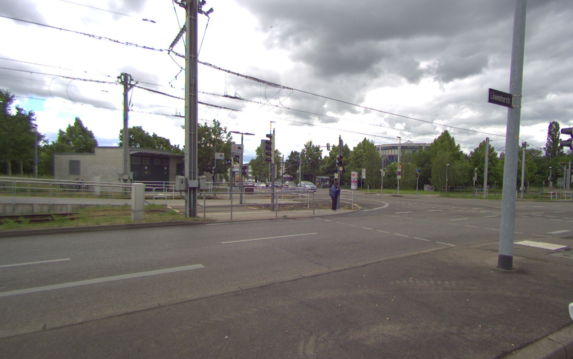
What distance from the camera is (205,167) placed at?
33728 mm

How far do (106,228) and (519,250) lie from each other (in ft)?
34.2

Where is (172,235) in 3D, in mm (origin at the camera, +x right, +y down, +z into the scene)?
(-2963, 1388, 7938)

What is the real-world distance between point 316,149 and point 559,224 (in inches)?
2671

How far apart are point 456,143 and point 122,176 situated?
65471 mm

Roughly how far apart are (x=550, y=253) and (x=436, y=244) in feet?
7.14

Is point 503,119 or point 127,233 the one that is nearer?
point 503,119

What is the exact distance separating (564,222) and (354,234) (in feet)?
32.1

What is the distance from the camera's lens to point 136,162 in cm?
2774

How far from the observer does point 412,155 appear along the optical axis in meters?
67.0

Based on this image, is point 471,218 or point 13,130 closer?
point 471,218

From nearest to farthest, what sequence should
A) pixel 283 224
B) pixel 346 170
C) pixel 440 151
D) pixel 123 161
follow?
pixel 283 224 < pixel 123 161 < pixel 440 151 < pixel 346 170

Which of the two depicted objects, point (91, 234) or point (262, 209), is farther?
point (262, 209)

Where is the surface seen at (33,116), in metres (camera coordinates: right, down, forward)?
(-21.82, -5.18, 26.53)

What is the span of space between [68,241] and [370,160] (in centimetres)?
5912

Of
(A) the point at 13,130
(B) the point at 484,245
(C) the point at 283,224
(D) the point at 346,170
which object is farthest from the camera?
(D) the point at 346,170

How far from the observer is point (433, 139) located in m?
67.5

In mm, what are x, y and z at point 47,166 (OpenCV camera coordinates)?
(-26230, -1361, 33661)

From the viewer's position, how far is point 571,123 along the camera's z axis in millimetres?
7196

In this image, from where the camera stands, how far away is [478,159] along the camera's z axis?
215 ft

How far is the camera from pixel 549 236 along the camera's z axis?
8688 millimetres

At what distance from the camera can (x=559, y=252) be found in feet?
21.3

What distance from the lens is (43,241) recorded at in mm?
6822
